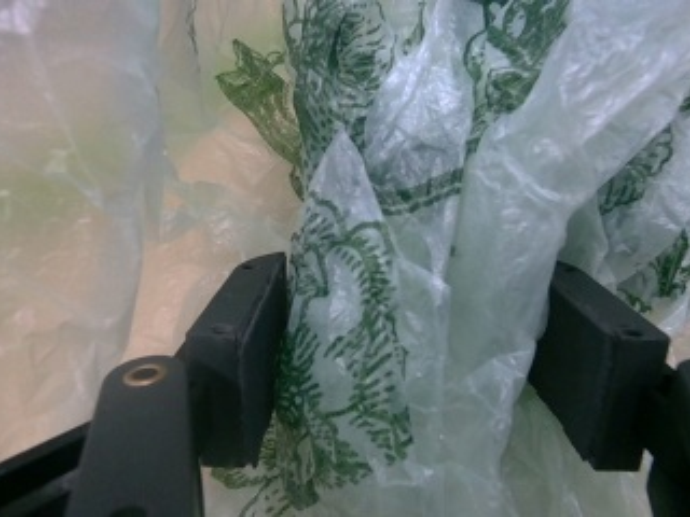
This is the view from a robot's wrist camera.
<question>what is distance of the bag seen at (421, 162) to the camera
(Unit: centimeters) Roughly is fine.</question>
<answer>8 centimeters</answer>
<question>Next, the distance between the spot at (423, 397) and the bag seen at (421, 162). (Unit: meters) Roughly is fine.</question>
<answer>0.04 meters</answer>
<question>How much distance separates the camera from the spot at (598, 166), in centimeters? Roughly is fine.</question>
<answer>7 centimeters</answer>
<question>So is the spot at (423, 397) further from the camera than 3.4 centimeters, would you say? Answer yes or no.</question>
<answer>Yes</answer>
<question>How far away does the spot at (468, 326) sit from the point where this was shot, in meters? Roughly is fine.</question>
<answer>0.08 meters</answer>
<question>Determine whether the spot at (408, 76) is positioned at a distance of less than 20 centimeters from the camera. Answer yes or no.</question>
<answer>Yes</answer>
